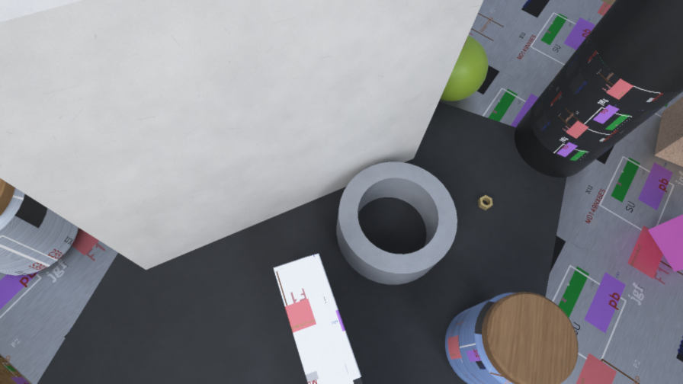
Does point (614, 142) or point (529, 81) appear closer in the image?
point (614, 142)

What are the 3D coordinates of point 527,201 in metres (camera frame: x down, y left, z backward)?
(0.010, -0.202, -0.463)

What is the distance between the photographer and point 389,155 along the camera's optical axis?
43.5 centimetres

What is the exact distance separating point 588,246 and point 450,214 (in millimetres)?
166

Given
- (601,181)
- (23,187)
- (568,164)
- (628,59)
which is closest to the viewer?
(23,187)

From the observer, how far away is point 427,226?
439 millimetres

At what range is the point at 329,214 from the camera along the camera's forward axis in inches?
17.50

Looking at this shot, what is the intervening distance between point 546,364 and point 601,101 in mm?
223

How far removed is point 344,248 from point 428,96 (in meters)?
0.159

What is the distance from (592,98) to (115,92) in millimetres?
366

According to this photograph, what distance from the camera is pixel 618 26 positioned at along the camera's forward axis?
0.323 meters

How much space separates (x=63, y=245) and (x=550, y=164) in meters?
0.497

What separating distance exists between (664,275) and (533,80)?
260 mm

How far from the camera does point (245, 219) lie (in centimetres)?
41.4

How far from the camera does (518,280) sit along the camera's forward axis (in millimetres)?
427

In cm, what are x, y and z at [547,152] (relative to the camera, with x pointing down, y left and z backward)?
(-4.2, -21.6, -44.7)

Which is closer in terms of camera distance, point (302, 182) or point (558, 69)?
point (302, 182)

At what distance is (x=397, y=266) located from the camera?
0.377 meters

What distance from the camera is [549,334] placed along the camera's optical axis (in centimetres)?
30.3

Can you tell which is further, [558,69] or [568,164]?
[558,69]

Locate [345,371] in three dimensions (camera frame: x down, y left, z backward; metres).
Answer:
(0.127, -0.003, -0.301)

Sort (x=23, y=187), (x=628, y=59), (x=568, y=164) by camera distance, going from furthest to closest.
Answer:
(x=568, y=164) → (x=628, y=59) → (x=23, y=187)

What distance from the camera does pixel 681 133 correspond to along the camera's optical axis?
0.461 meters
